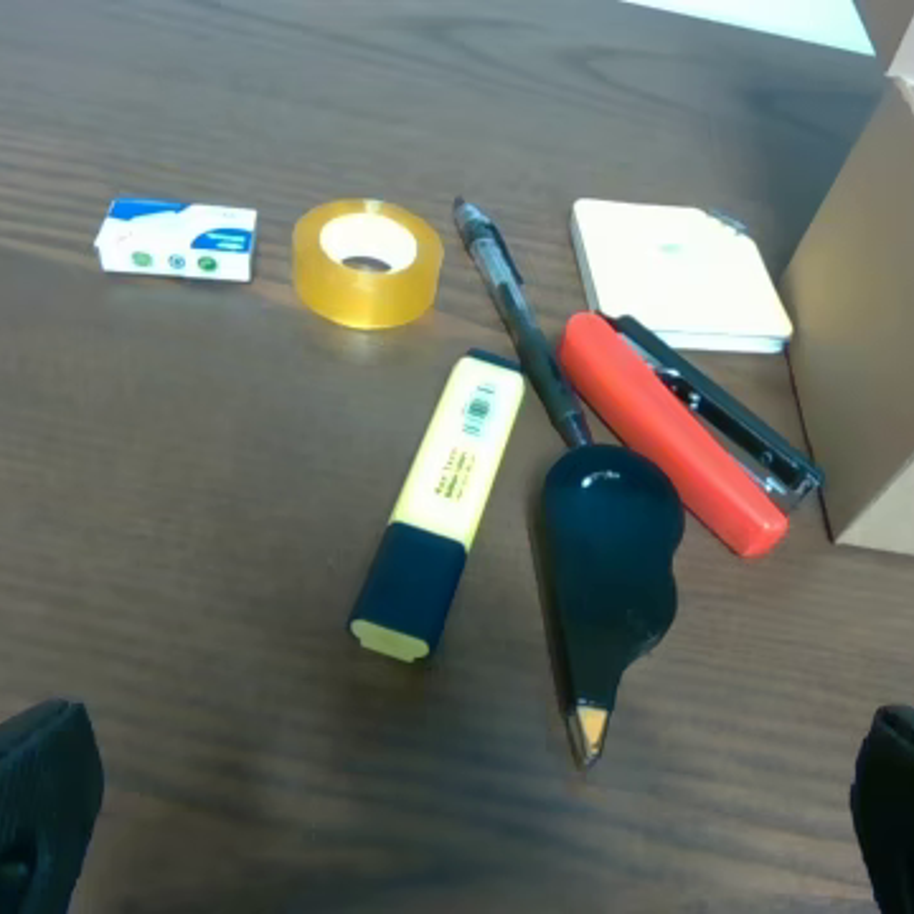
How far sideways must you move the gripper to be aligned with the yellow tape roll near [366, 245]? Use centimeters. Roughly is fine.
4 cm to the left

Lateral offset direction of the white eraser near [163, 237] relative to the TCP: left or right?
left

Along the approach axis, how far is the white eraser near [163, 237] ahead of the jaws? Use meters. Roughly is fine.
0.23 m

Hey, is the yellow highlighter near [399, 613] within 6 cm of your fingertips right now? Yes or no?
no

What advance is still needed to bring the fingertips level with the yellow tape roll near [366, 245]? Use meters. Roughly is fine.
0.24 m

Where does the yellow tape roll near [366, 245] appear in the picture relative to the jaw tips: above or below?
above

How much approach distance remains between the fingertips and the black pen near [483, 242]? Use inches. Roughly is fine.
11 in

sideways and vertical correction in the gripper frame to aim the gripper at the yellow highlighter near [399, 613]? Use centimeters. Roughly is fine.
2 cm to the left; 6 cm down

